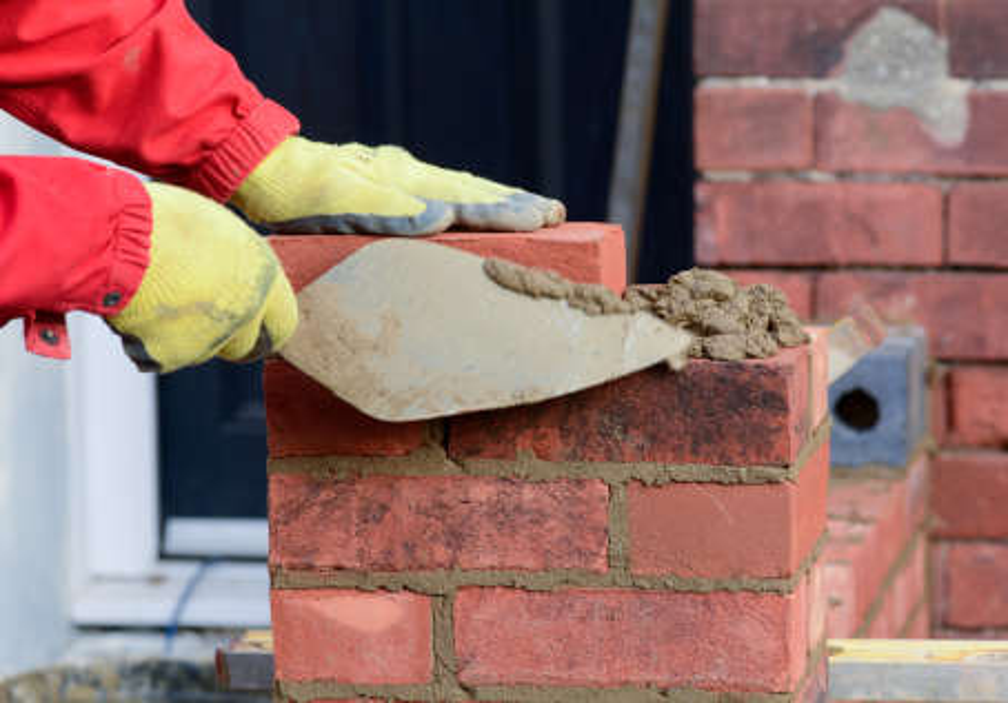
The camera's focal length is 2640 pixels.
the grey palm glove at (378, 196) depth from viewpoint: 1.63 m.
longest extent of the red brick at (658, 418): 0.23 m.
